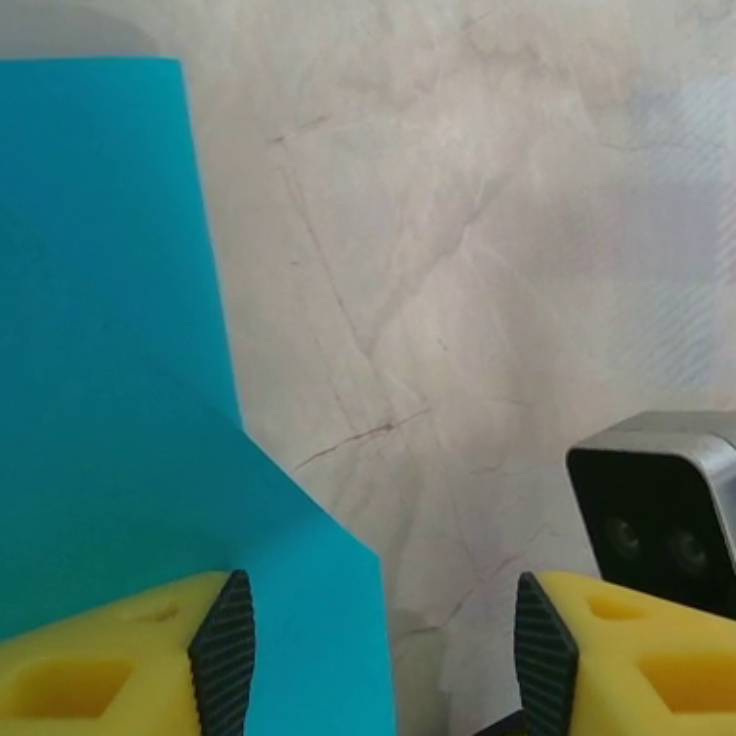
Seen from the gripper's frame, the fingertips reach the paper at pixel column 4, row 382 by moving 4 centimeters to the left, 3 centimeters up and 0 centimeters back.
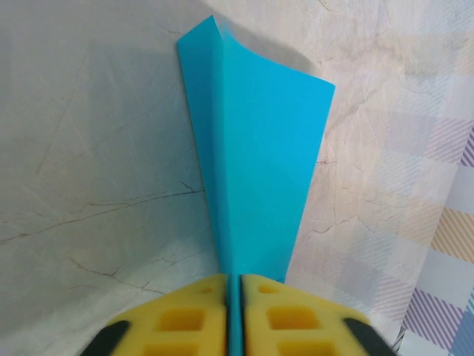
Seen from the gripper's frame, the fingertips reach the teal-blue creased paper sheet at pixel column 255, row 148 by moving 1 centimeter to the right, 3 centimeters up and 4 centimeters forward.
